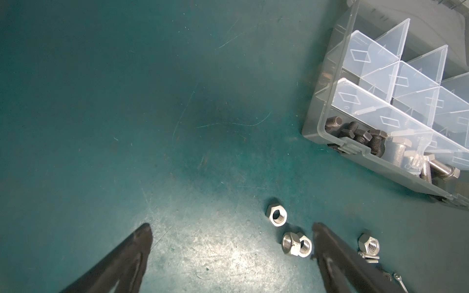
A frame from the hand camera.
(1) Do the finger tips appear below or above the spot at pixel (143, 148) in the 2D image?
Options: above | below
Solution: below
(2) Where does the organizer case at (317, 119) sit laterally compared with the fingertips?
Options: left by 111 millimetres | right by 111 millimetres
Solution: right by 111 millimetres
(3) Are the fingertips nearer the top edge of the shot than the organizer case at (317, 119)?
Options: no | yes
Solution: no
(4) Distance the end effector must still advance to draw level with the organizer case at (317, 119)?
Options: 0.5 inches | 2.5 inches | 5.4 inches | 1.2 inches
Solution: 5.4 inches
